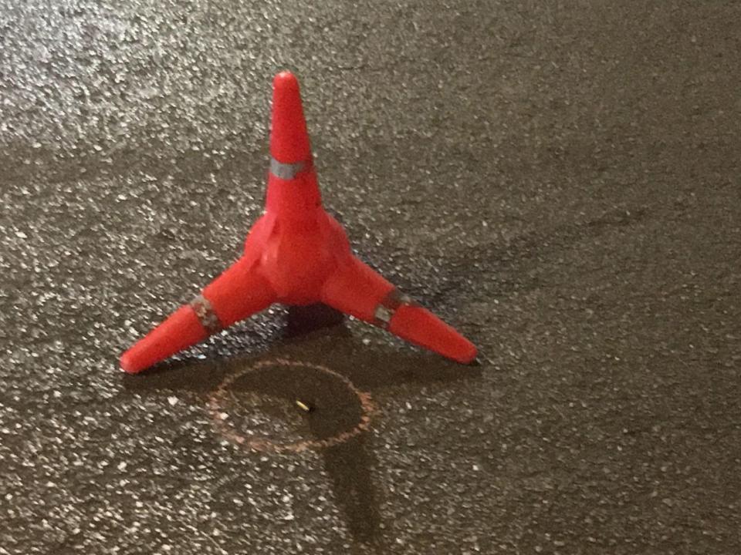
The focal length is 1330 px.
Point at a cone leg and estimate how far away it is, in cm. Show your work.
Position in the image: (392, 311)
Edges: (330, 277), (474, 357)
Size in pixels = sqrt((474 - 330)^2 + (357 - 277)^2) = 165 px
True size: about 18.5 cm
Distance = focal length * true size / size in pixels = 1330 * 18.5 / 165 = 149.1 cm
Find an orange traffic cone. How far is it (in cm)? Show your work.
Position in the image: (296, 263)
Edges: (130, 349), (475, 349)
Size in pixels = 475 - 130 = 345 px
True size: about 38.4 cm
Distance = focal length * true size / size in pixels = 1330 * 38.4 / 345 = 148.0 cm
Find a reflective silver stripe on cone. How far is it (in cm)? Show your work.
Position in the image: (390, 307)
Edges: (376, 321), (407, 294)
Size in pixels = sqrt((407 - 376)^2 + (321 - 294)^2) = 41 px
True size: about 4.6 cm
Distance = focal length * true size / size in pixels = 1330 * 4.6 / 41 = 149.2 cm
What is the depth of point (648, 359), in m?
1.542
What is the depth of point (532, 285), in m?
1.626
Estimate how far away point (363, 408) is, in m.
1.469
